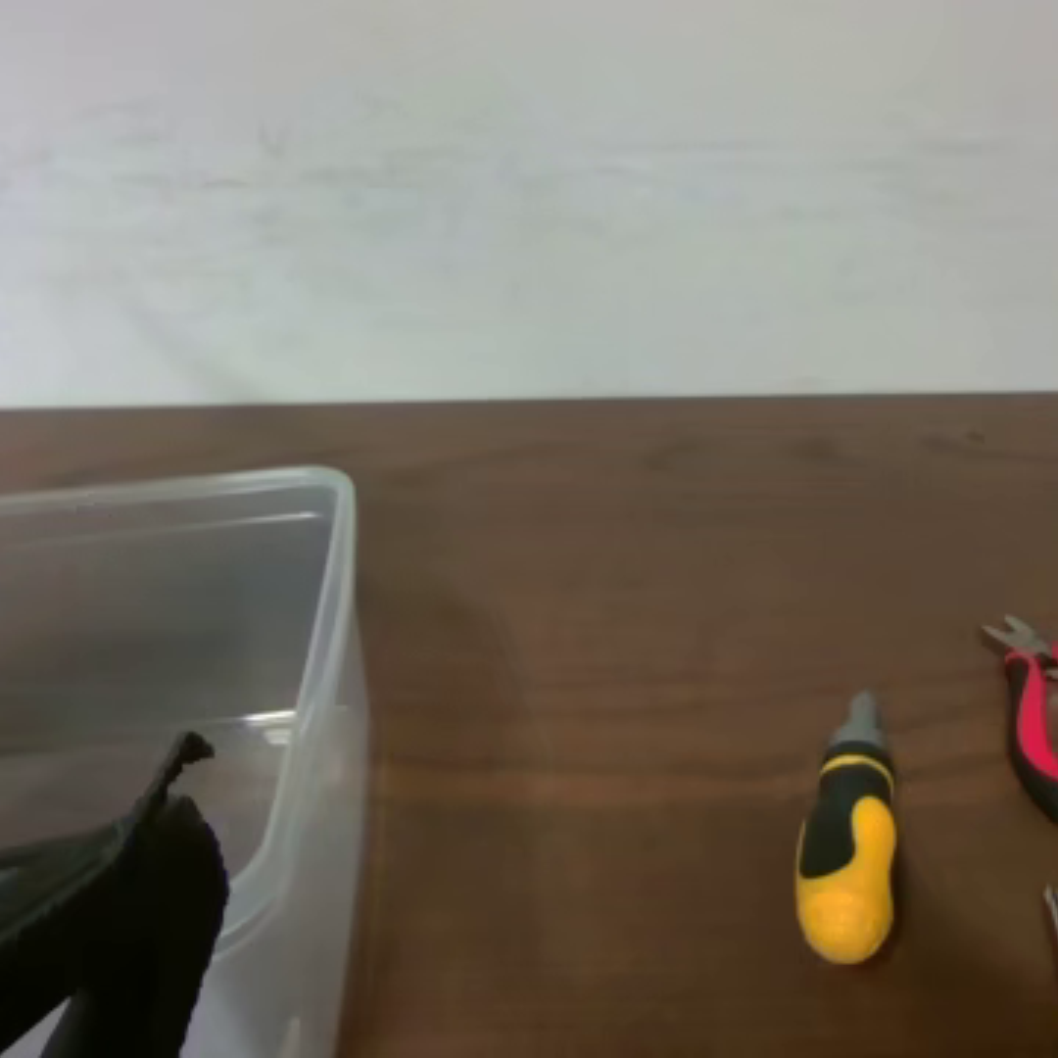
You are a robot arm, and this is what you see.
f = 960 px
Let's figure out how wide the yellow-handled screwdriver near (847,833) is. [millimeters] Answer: 26 mm
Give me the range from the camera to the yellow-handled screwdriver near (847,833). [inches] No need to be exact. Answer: 11 in
